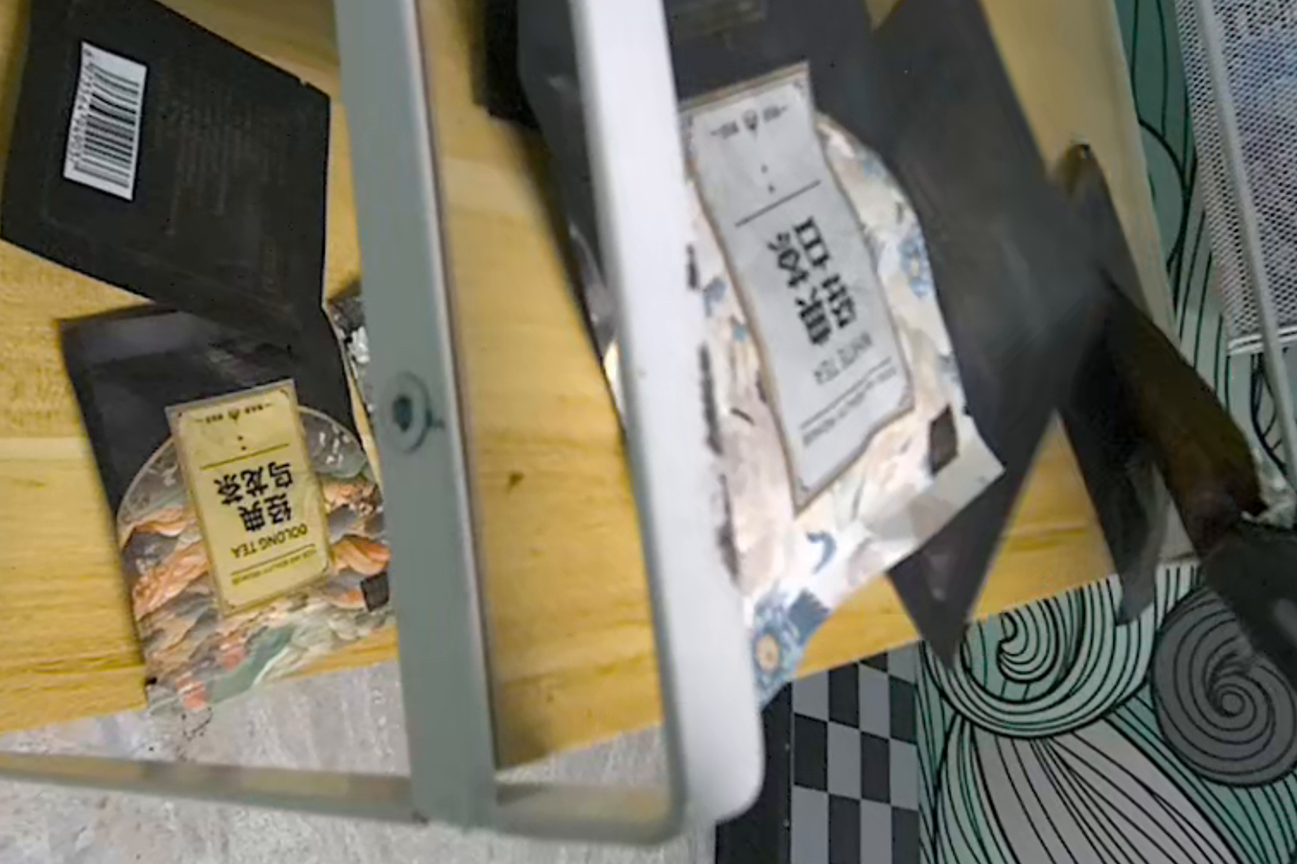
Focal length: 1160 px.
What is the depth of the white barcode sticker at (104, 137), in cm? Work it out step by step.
Actual size ≈ 3.4 cm
Edges: (96, 190), (118, 55)
Size in the image = √((118 − 96)² + (190 − 55)²) = 137 px
Distance from the camera = focal length × actual size ÷ size in the image = 1160 × 3.4 ÷ 137 = 28.8 cm
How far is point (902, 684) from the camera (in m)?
0.797
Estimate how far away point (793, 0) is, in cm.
16.3
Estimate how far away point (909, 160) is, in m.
0.188
